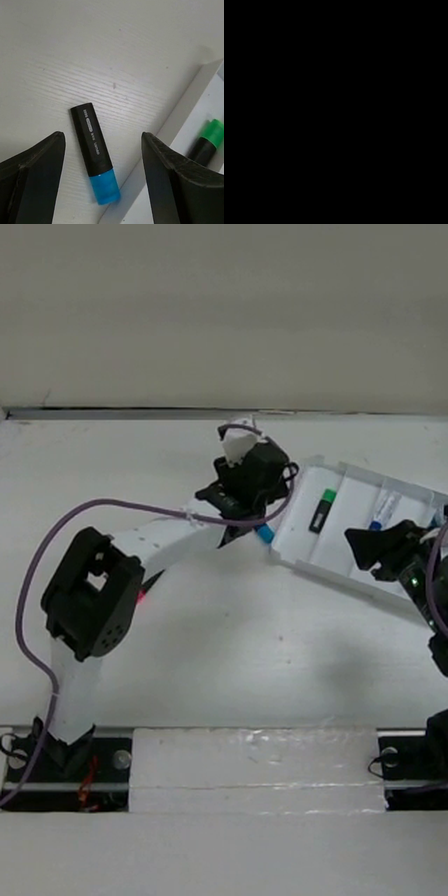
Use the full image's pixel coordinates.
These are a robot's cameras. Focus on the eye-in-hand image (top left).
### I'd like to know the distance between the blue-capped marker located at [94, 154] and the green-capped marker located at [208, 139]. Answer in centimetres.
Approx. 15.0 cm

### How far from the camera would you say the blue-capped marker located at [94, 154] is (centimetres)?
Approx. 22.0 cm

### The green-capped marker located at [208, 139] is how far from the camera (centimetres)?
Approx. 27.5 cm

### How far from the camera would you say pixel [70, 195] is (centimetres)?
Approx. 22.4 cm

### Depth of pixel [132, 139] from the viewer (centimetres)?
Approx. 25.5 cm

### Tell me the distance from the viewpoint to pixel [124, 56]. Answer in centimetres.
Approx. 25.6 cm

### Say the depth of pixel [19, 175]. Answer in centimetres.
Approx. 7.9 cm

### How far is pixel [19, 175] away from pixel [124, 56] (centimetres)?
Approx. 20.3 cm

